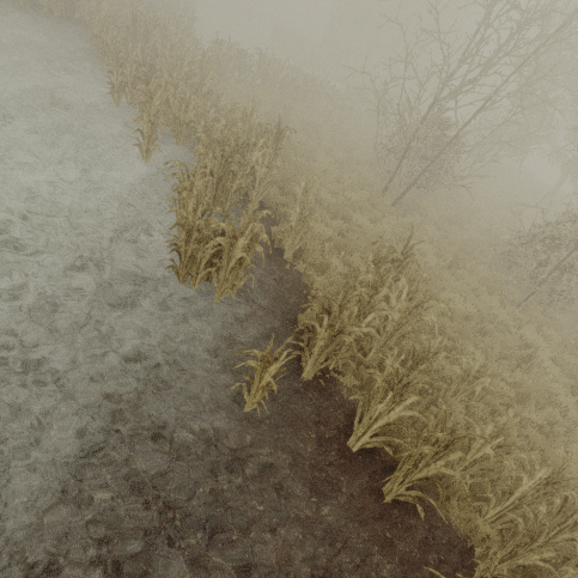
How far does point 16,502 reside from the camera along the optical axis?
383cm

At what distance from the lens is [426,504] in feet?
17.4

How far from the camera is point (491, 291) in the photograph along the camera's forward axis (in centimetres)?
1050

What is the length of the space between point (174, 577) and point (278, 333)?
12.2 feet

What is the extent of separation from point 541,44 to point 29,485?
1457 centimetres

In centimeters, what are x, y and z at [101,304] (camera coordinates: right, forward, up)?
(-292, 599, -23)

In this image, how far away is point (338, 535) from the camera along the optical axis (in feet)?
15.1

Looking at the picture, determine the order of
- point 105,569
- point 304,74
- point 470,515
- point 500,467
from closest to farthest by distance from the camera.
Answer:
point 105,569, point 470,515, point 500,467, point 304,74

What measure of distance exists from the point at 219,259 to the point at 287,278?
1.92 m

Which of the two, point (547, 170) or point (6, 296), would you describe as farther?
point (547, 170)

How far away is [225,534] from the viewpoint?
423cm

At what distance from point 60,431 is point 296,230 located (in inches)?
217

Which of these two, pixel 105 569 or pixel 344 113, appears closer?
pixel 105 569

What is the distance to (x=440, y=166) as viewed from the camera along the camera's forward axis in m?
15.5

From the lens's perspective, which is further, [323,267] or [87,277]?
[323,267]

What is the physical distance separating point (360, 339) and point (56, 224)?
5855 mm

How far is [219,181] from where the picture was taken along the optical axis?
28.3 ft

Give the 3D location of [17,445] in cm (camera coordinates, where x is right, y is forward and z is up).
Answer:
(-290, 419, -166)

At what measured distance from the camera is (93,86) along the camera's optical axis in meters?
12.8

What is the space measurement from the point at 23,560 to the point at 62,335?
266 centimetres

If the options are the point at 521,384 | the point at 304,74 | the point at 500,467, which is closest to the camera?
the point at 500,467
